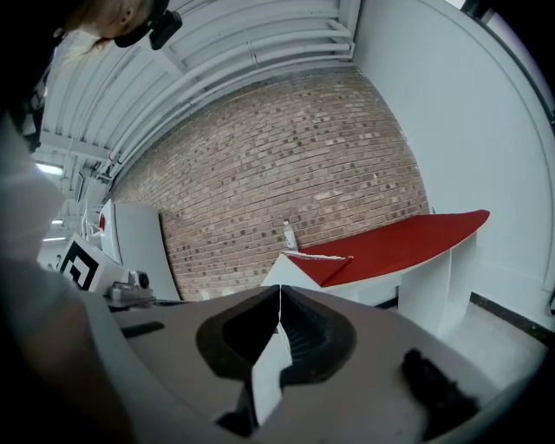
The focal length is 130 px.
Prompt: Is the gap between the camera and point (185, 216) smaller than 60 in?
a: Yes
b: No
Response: a

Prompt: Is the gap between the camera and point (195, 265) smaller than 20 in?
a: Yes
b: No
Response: b

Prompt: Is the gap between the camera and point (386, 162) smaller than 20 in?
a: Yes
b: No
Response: b

